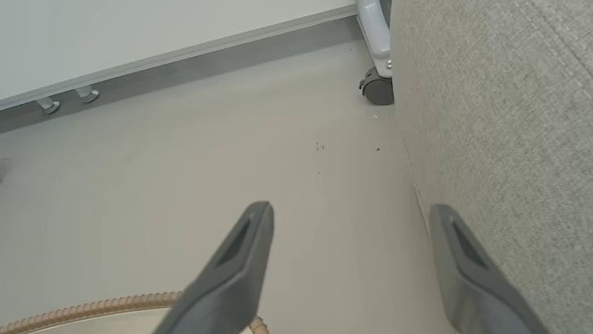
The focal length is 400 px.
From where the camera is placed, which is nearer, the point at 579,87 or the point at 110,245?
the point at 579,87

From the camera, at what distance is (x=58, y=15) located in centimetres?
68.2

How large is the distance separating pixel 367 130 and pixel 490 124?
0.424m

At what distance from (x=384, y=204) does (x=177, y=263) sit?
0.933ft

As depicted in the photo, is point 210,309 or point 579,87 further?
point 579,87

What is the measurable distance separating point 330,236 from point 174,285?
0.210 m

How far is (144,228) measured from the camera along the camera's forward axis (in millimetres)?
588

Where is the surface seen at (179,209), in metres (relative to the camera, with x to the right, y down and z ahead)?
(-0.170, 0.063, 0.593)

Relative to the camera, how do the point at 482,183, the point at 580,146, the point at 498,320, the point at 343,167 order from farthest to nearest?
the point at 343,167 > the point at 482,183 > the point at 580,146 > the point at 498,320

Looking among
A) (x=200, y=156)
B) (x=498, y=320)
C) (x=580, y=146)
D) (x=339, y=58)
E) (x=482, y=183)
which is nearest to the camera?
(x=498, y=320)

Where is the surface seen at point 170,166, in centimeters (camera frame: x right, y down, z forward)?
(-20.2, 0.0, 65.9)

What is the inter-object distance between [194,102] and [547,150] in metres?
0.688

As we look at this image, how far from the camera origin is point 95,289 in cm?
54.2

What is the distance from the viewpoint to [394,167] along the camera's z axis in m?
0.536

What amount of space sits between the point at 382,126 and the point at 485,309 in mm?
536

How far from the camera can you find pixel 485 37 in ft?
0.609

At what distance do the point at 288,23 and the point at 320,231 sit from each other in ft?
1.343

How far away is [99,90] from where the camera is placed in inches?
34.47

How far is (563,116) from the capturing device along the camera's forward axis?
135 mm

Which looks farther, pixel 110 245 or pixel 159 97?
pixel 159 97

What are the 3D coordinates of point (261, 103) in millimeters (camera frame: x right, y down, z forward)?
(-60, -110, 704)

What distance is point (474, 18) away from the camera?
0.198 meters

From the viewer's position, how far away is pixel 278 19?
71.6 centimetres
